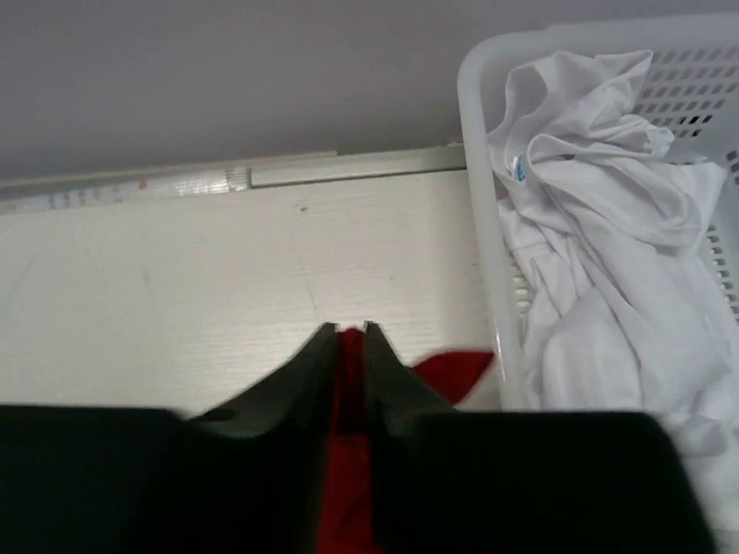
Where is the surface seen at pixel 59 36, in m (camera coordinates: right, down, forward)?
(-0.171, -0.136, 0.246)

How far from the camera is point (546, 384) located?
0.279 metres

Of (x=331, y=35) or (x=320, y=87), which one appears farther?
(x=320, y=87)

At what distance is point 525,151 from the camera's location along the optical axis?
310 mm

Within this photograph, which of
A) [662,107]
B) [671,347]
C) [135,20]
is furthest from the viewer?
[662,107]

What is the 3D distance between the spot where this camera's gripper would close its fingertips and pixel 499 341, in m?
0.116

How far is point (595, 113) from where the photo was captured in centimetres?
29.5

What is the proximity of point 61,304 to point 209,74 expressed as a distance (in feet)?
0.681

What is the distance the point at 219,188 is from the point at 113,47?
129 millimetres

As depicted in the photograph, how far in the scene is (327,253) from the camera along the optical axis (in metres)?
0.354

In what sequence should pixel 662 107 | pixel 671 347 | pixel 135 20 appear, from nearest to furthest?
pixel 135 20 → pixel 671 347 → pixel 662 107

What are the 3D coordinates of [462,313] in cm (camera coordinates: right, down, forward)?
(7.0, 2.2, 34.2)

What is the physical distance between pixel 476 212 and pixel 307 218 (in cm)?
15.4

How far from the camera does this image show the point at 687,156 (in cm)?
36.4

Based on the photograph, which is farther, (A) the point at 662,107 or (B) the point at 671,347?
(A) the point at 662,107

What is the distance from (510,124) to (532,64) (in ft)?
0.129

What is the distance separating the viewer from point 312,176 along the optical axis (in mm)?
372

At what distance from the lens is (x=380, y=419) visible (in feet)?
0.246

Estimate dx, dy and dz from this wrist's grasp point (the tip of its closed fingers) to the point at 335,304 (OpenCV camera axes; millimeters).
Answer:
(-20, -1, 194)

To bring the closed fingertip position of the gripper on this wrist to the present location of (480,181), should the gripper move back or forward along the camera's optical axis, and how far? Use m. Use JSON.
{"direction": "forward", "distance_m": 0.106}

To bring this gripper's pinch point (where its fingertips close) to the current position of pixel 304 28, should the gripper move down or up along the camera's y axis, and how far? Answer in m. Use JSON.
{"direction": "up", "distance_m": 0.164}

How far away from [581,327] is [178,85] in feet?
1.003

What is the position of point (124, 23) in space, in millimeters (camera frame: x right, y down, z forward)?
(-133, -141, 243)

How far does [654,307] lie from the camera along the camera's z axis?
0.283 m

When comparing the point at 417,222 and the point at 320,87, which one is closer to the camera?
the point at 320,87

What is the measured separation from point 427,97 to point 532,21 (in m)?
0.086

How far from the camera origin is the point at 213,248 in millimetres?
354
